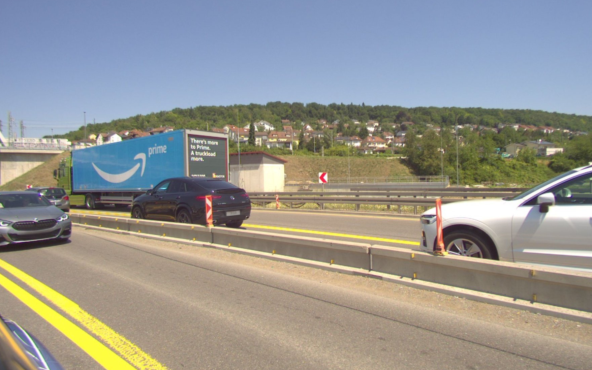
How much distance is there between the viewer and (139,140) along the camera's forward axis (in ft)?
59.4

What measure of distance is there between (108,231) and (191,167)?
206 inches

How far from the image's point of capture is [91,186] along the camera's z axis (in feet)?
72.6

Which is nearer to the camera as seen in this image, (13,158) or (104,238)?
(104,238)

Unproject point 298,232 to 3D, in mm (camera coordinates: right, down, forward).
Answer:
(83, 1314, 9647)

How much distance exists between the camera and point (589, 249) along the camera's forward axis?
12.5 ft

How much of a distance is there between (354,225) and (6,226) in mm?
9544

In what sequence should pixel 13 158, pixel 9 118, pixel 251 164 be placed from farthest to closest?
pixel 9 118
pixel 13 158
pixel 251 164

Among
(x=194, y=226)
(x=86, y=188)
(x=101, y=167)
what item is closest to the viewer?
(x=194, y=226)

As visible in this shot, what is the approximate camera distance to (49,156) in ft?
230

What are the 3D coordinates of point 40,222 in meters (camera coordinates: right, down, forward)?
(-7.10, 1.02, 9.48)

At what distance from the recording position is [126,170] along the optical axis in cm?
1906

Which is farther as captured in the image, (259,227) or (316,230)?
(259,227)

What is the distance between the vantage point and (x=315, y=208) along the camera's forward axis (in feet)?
58.2

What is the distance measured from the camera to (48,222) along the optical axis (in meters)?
9.59

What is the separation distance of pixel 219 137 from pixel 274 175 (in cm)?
2242

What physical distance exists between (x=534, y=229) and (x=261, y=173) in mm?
33337

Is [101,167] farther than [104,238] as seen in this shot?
Yes

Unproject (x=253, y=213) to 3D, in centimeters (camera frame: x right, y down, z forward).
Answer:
(-120, 77, 943)

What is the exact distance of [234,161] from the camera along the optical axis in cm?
1702

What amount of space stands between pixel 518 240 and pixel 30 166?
281 ft

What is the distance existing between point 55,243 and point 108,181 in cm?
1248

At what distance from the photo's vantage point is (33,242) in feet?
30.7
